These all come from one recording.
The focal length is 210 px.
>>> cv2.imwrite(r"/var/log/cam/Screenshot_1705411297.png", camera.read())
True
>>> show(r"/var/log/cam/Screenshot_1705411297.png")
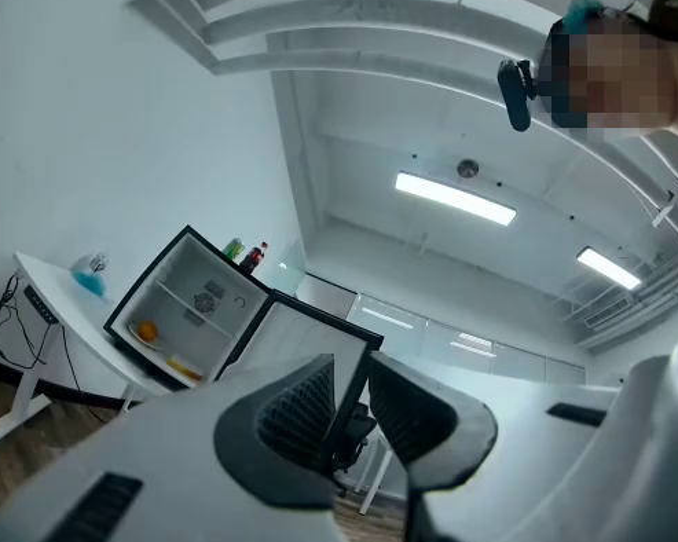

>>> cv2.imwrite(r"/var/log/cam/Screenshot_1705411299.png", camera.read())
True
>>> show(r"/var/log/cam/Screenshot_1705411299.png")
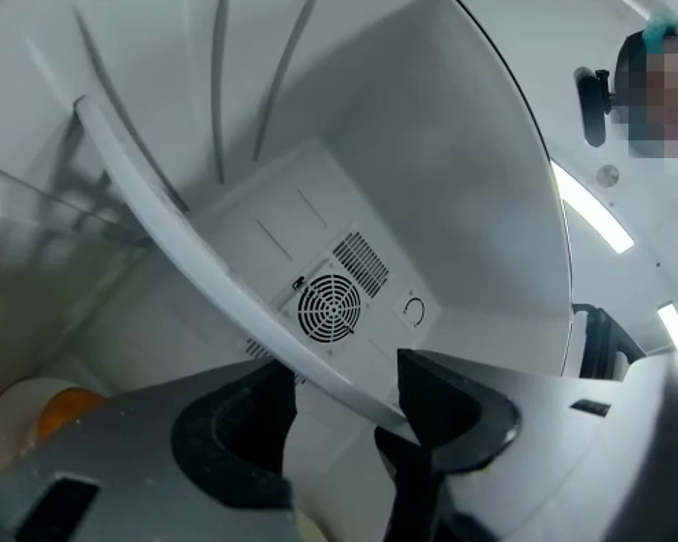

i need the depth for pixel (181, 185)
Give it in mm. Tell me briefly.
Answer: About 113 mm from the camera.
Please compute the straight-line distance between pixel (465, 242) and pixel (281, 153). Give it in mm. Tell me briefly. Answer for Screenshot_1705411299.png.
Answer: Straight line: 228 mm.
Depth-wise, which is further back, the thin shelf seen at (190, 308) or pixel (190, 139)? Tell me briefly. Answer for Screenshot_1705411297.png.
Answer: Pixel (190, 139) lies farther out.
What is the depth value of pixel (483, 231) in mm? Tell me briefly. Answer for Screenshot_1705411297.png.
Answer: It's 2272 mm away.
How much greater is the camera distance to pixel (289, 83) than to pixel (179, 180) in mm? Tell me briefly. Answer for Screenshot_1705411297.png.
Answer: Close to 493 mm.
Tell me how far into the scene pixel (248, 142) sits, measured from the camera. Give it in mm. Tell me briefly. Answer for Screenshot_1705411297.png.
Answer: Estimated at 1290 mm.
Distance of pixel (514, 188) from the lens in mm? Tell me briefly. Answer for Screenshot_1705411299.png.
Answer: Close to 132 mm.
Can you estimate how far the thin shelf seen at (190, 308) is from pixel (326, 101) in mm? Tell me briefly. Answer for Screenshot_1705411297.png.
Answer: The distance is about 2270 mm.
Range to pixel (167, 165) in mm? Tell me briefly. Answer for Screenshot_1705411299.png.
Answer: 85 mm, roughly.
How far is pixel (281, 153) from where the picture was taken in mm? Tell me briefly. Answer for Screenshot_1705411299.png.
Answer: Its depth is about 198 mm.
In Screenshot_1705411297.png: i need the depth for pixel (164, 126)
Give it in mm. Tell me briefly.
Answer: Estimated at 724 mm.
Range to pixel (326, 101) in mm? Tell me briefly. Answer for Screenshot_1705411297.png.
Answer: Roughly 1782 mm from the viewpoint.
